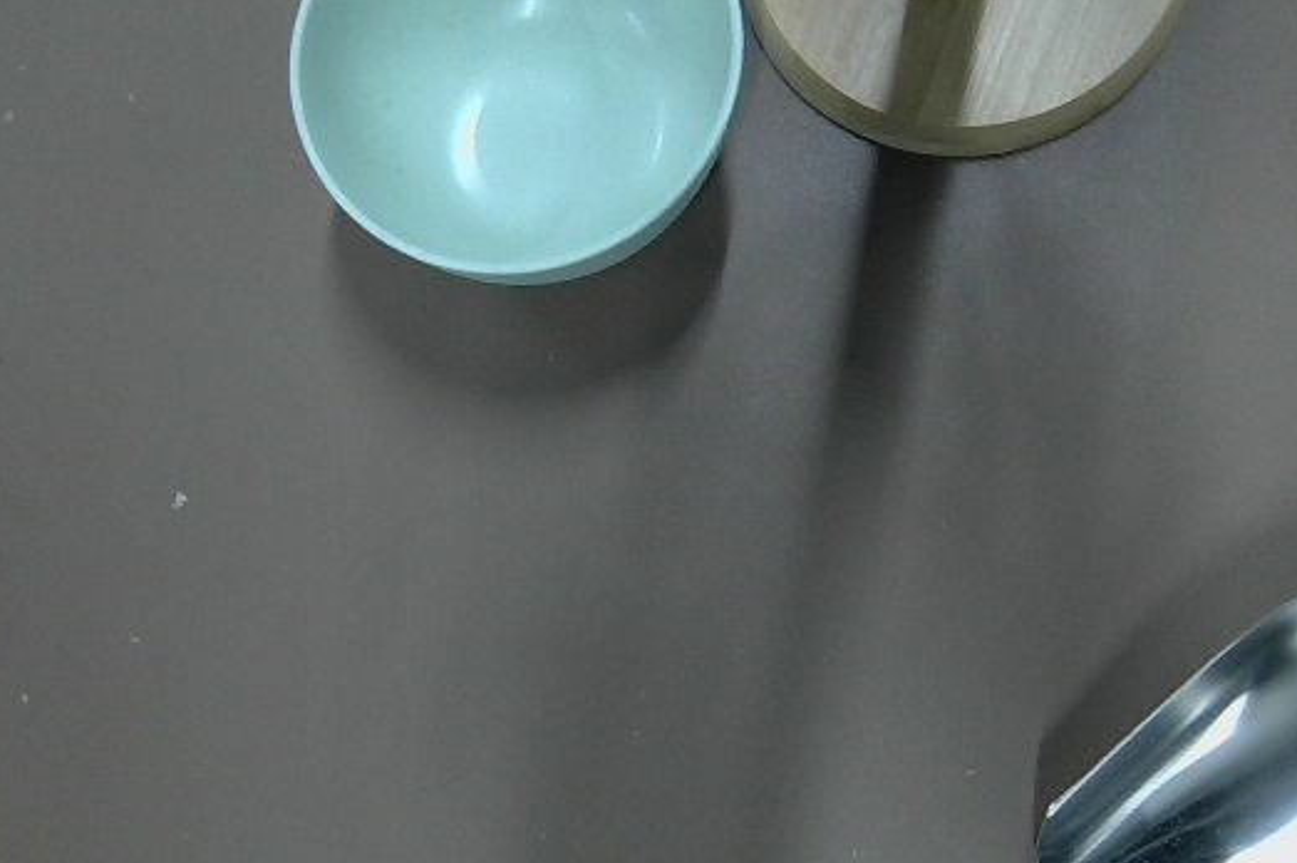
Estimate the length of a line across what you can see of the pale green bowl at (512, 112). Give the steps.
Physical size ≈ 12.7 cm
Opposite edges: (296, 116), (727, 116)
Size in pixels = 727 - 296 = 431 px
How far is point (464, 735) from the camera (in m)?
0.368
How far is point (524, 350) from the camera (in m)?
0.381
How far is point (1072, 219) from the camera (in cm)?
36.9
